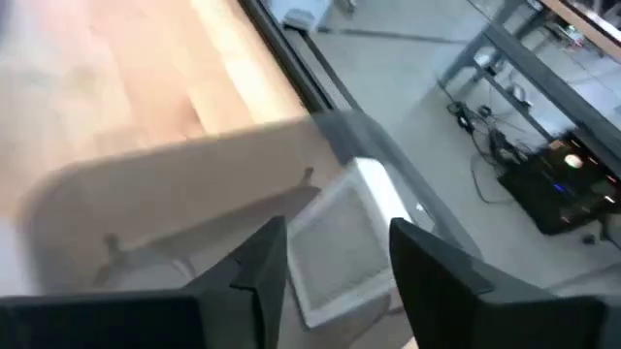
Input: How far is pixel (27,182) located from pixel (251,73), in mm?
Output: 209 mm
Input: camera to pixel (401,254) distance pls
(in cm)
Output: 9.3 cm
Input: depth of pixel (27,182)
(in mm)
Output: 188 mm
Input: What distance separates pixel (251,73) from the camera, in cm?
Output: 32.6 cm
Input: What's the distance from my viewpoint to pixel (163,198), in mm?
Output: 216 mm
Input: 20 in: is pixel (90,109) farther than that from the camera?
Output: no
